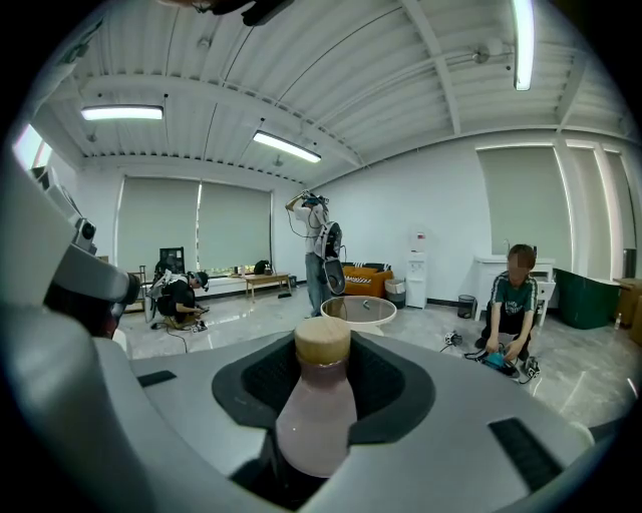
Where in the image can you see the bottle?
(316,401)

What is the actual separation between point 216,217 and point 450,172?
4706 mm

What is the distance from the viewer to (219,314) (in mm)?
2026

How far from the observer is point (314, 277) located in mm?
1845

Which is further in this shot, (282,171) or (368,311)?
(282,171)

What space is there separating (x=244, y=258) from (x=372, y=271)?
2997 millimetres

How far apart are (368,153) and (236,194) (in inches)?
124.00

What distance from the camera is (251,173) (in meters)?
3.219

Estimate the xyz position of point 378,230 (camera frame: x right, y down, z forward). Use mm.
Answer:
(1108, -533, 2934)

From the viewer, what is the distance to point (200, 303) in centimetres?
239.2

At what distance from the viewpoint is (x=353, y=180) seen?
3260 mm

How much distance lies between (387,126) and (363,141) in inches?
21.47

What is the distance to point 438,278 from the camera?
2.141m

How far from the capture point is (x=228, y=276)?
319.1 centimetres

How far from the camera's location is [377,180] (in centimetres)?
283.4

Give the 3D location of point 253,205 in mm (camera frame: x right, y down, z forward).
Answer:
(-1796, -1307, 3526)

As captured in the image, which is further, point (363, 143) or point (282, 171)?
point (282, 171)
